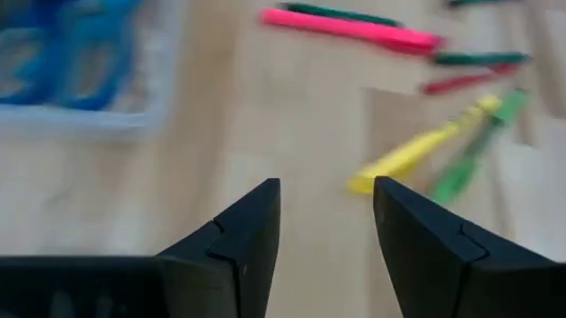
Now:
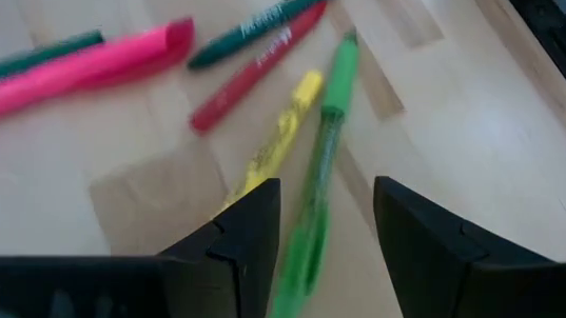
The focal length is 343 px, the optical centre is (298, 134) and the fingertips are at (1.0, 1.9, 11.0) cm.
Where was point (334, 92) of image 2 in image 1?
[503, 111]
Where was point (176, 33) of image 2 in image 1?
[431, 40]
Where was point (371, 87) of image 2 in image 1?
[522, 123]
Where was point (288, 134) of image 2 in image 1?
[471, 116]
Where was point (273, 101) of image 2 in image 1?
[468, 99]
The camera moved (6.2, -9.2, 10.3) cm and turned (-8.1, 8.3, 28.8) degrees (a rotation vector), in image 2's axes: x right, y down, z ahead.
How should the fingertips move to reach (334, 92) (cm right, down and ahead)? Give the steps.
In image 1: (503, 111)
Lens distortion: small
Corrected for the turn = (503, 111) rotated by (8.1, -8.3, -28.8) degrees = (403, -16)
Shift in y = -16 - 92 = -108 px
Pixels from centre = -16 - 134 = -150 px
Depth = (focal length × move down - pixels from centre × move ahead) / shift = (343 × (-9.2) - (-150) × 10.3) / (-108) = (-3155.6 - (-1545)) / (-108) = -1610.6 / (-108) = 14.9 cm
Right of the camera = (x - centre x) × depth / focal length = (334 - 298) × 14.9 / 343 = 1.6 cm
Down from the camera = (y - centre y) × depth / focal length = (92 - 134) × 14.9 / 343 = -1.8 cm
Offset = (right, down, depth) - fingertips = (1.6, -1.8, 14.9) - (1.0, 1.9, 11.0) = (0.6, -3.7, 3.9) cm
Between the fingers? no
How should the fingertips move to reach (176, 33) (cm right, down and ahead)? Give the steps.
In image 1: (431, 40)
Lens distortion: small
Corrected for the turn = (431, 40) rotated by (8.1, -8.3, -28.8) degrees = (310, -51)
Shift in x = 310 - 176 = 134 px
Pixels from centre = 310 - 298 = 12 px
Depth = (focal length × move right - pixels from centre × move ahead) / shift = (343 × 6.2 - 12 × 10.3) / 134 = (2126.6 - 123.6) / 134 = 2003 / 134 = 14.9 cm
Right of the camera = (x - centre x) × depth / focal length = (176 - 298) × 14.9 / 343 = -5.3 cm
Down from the camera = (y - centre y) × depth / focal length = (33 - 134) × 14.9 / 343 = -4.4 cm
Offset = (right, down, depth) - fingertips = (-5.3, -4.4, 14.9) - (1.0, 1.9, 11.0) = (-6.3, -6.3, 3.9) cm
Between the fingers? no
